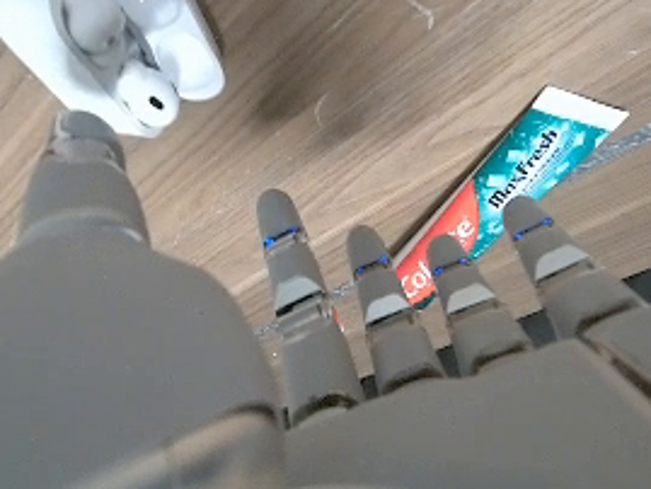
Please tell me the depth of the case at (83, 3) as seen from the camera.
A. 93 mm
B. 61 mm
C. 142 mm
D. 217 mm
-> C.
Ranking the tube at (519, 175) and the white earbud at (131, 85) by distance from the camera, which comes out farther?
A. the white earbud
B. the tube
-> B.
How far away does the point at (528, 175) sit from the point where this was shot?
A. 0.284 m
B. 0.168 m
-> A.
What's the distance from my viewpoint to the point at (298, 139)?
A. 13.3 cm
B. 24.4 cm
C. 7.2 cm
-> B.
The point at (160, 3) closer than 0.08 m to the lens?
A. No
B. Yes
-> A.
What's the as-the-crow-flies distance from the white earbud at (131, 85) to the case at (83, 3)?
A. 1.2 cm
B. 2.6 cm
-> B.
